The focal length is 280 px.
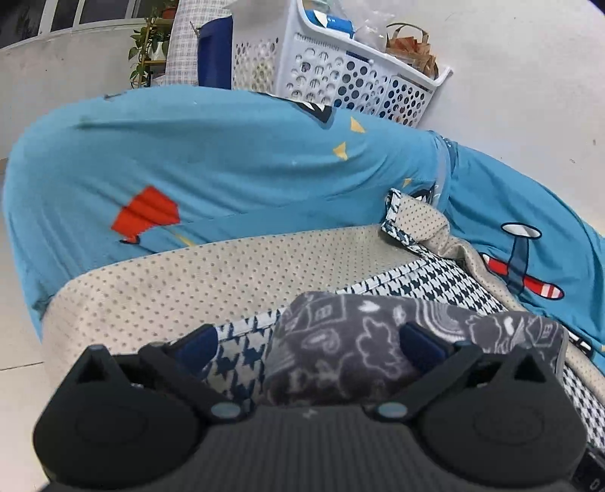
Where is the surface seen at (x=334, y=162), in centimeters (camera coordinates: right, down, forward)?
(2.7, -10.4, 28.9)

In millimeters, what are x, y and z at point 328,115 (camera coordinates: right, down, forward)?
(20, -155, 273)

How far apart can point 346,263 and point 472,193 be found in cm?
26.9

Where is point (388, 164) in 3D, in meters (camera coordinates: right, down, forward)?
(0.104, -0.125, 0.346)

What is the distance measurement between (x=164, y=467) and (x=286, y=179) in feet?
0.853

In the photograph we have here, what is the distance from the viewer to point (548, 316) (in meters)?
0.298

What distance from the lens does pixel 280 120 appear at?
0.233m

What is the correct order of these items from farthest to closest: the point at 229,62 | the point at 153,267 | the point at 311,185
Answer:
the point at 229,62
the point at 311,185
the point at 153,267

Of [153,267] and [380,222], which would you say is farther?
[380,222]

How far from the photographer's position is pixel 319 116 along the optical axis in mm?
264

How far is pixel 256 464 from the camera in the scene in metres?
0.040

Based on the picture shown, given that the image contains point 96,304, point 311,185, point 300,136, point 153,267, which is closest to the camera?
point 96,304

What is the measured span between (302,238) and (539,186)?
1.333 feet

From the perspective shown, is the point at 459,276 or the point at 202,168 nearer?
the point at 202,168

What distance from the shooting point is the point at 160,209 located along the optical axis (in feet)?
0.681

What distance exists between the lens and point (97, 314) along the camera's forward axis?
17.0 centimetres

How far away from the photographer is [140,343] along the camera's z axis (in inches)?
6.72

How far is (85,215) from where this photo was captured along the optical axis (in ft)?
0.546

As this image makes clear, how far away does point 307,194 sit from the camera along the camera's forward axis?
29.7 centimetres

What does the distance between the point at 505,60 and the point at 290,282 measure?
1.964ft

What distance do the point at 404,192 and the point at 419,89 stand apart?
255 millimetres

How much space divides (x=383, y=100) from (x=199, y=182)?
378 mm

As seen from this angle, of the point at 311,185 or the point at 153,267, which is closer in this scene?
the point at 153,267
